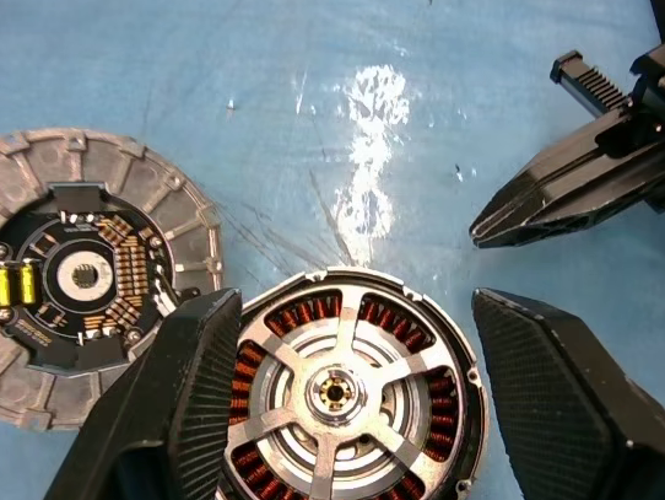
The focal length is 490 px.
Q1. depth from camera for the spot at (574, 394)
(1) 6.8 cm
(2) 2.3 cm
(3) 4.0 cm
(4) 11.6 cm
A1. (1)

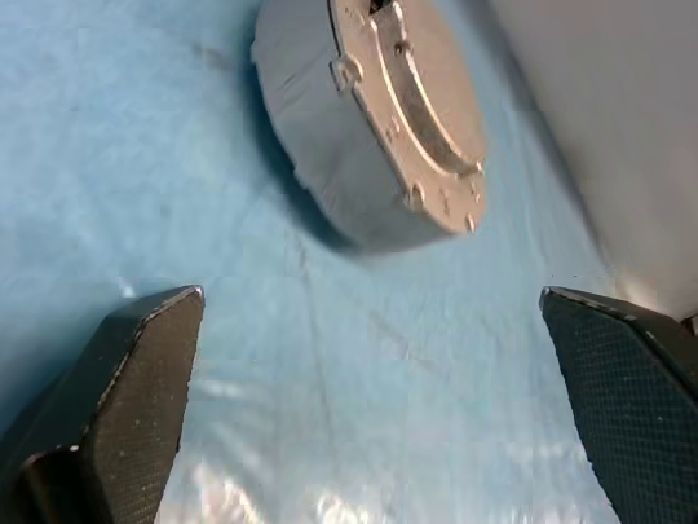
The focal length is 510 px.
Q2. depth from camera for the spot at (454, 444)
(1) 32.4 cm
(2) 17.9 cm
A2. (2)

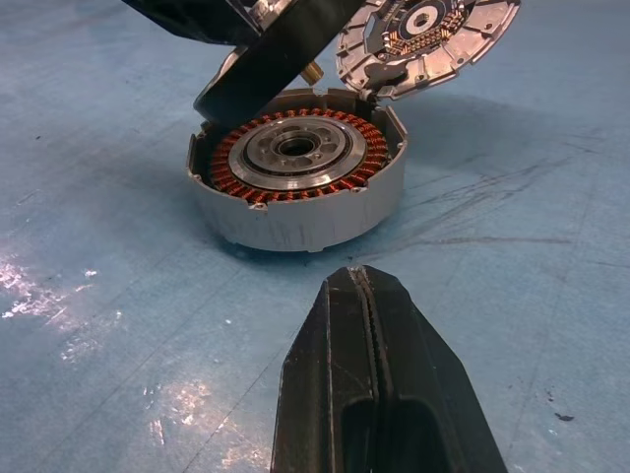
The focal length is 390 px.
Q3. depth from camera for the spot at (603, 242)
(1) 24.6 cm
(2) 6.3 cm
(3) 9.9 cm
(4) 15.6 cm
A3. (4)

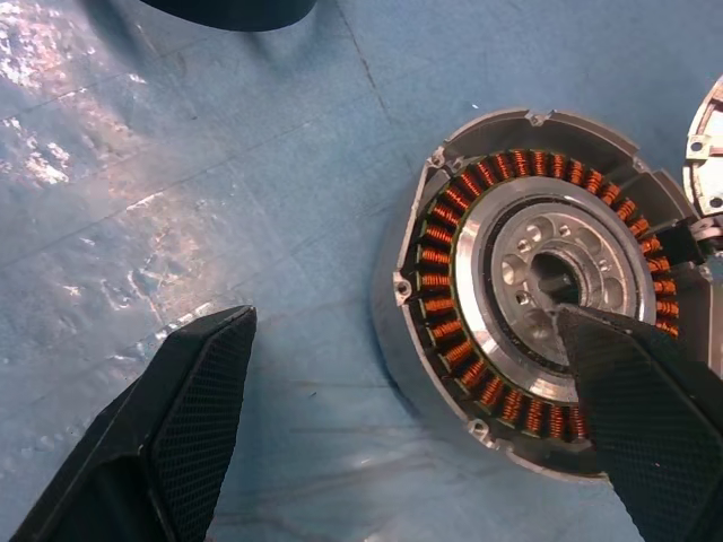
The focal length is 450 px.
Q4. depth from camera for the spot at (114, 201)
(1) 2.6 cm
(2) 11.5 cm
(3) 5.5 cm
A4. (2)

